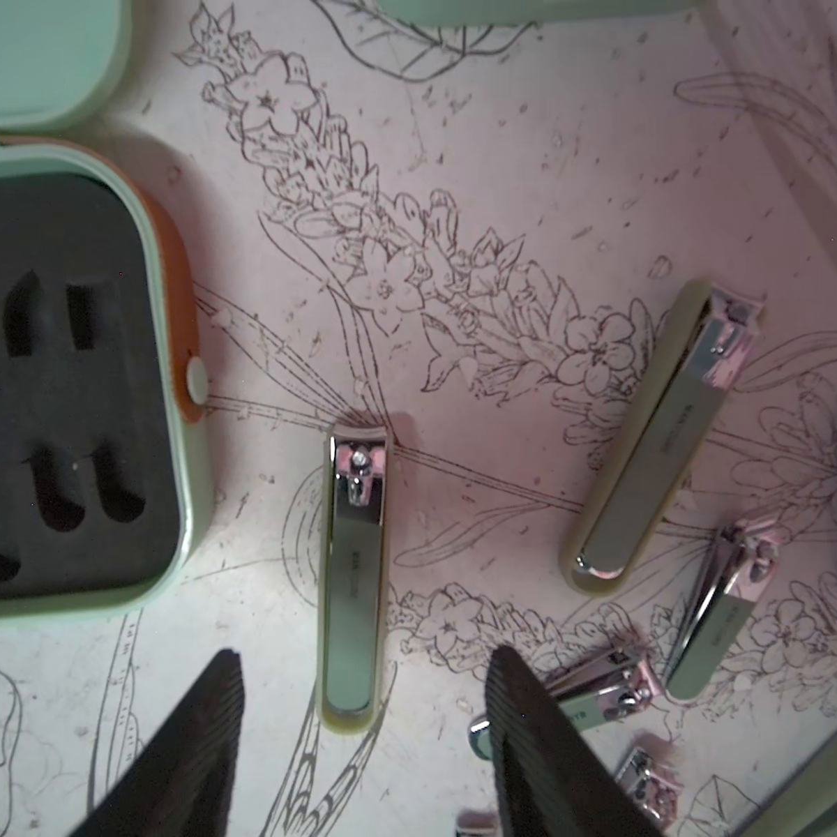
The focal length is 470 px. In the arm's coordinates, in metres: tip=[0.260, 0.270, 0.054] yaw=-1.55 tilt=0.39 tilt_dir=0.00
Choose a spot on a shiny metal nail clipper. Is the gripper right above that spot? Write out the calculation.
Shiny metal nail clipper: pixel (350, 608)
Spot straight below the gripper: (367, 593)
Error right in the image: about -0.005 m
Error up in the image: about -0.005 m
Image right, in the arm's axes = (cos(yaw), sin(yaw)) = (cos(-1.55), sin(-1.55)) = (0.021, -1.000)
Image up, in the arm's axes = (-sin(yaw), cos(yaw)) = (1.000, 0.021)
Move = error right * image right + error up * image up = -0.005 * (0.021, -1.000) + (-0.005) * (1.000, 0.021) = (-0.005, 0.005) m
New position = tip + move = (0.260, 0.270) + (-0.005, 0.005) = (0.255, 0.275) m
Length of the move = sqrt((-0.005)^2 + 0.005^2) = 0.007 m
Lined up (within 0.02 m)? 0.007 < 0.02, so yes
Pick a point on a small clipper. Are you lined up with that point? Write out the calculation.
Small clipper: pixel (708, 338)
Spot straight below the gripper: (367, 593)
Error right in the image: about 0.085 m
Error up in the image: about 0.066 m
Image right, in the arm's axes = (cos(yaw), sin(yaw)) = (cos(-1.55), sin(-1.55)) = (0.021, -1.000)
Image up, in the arm's axes = (-sin(yaw), cos(yaw)) = (1.000, 0.021)
Move = error right * image right + error up * image up = 0.085 * (0.021, -1.000) + 0.066 * (1.000, 0.021) = (0.068, -0.084) m
New position = tip + move = (0.260, 0.270) + (0.068, -0.084) = (0.328, 0.186) m
Length of the move = sqrt(0.068^2 + (-0.084)^2) = 0.108 m
Lined up (within 0.02 m)? 0.108 >= 0.02, so no
